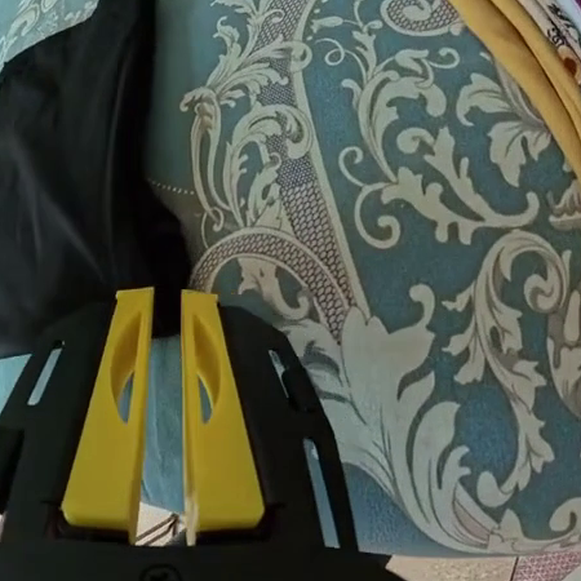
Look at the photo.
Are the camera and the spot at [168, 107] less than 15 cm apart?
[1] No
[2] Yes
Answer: [1] No
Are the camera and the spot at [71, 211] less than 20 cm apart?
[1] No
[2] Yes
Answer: [1] No
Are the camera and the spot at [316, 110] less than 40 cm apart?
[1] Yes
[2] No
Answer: [1] Yes
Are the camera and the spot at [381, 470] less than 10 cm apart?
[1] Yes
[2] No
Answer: [2] No
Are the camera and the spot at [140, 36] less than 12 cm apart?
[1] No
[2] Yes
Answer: [1] No
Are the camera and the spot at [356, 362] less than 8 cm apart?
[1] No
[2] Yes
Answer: [1] No
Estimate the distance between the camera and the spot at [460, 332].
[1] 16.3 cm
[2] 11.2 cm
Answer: [1] 16.3 cm
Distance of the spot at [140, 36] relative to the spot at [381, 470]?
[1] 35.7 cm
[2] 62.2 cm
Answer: [1] 35.7 cm
